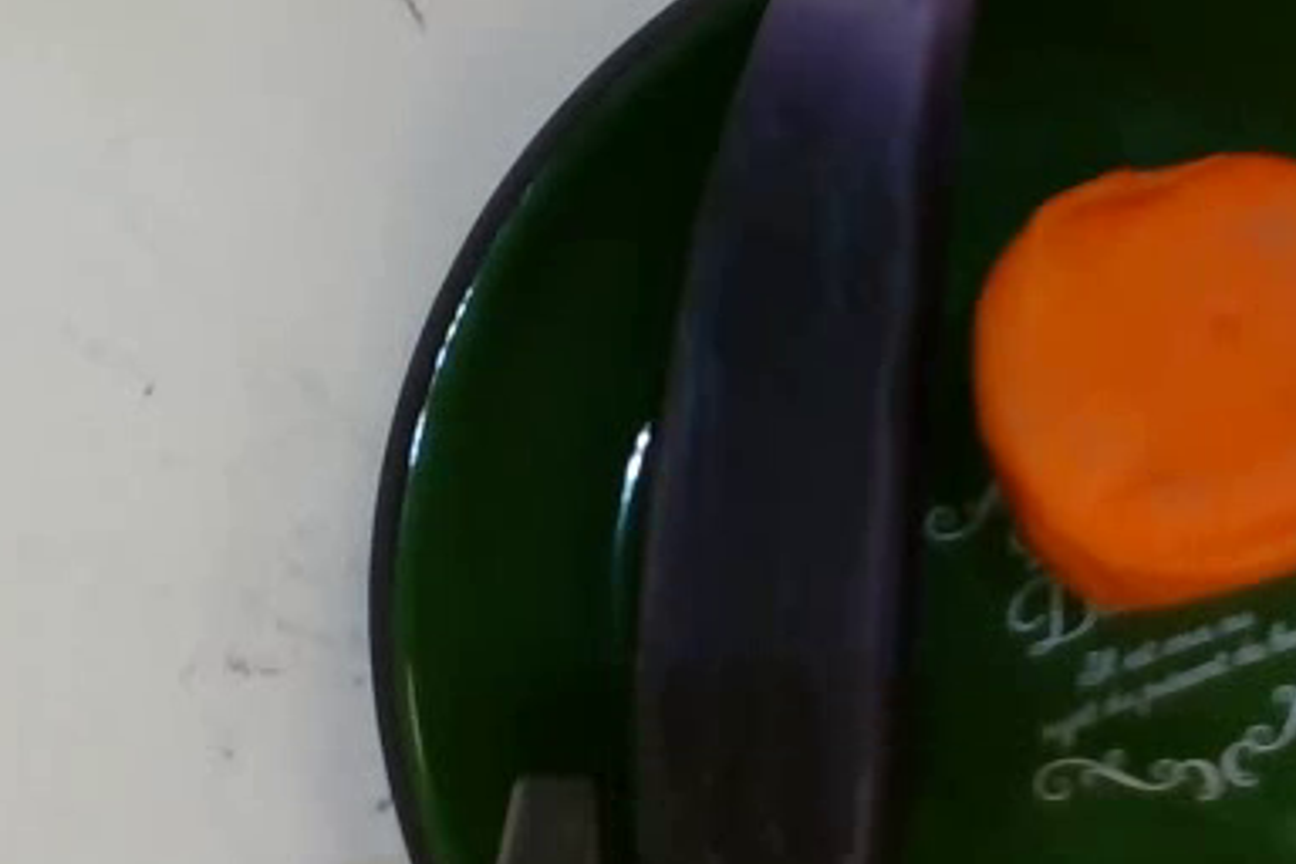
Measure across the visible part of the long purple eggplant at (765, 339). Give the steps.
True size ≈ 3.5 cm
Edge pixels: (678, 330), (923, 357)
Size in the image = √((923 − 678)² + (357 − 330)²) = 246 px
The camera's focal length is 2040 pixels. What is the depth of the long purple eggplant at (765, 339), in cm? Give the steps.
Distance from the camera = focal length × true size ÷ size in the image = 2040 × 3.5 ÷ 246 = 29.0 cm
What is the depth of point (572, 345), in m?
0.33
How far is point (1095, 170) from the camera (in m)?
0.33
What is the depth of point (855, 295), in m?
0.28
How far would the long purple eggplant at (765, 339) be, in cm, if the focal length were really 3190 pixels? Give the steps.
Distance from the camera = focal length × true size ÷ size in the image = 3190 × 3.5 ÷ 246 = 45.4 cm
